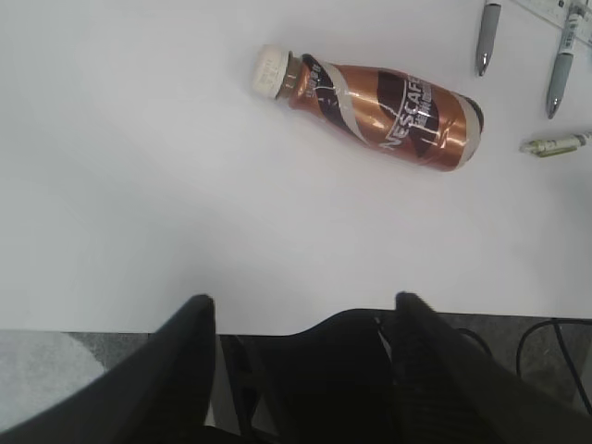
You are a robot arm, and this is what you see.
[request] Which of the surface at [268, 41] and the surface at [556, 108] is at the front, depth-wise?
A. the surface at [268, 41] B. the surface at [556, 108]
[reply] A
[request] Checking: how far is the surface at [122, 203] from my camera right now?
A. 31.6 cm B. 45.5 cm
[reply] A
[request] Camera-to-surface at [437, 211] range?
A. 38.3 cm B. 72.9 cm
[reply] A
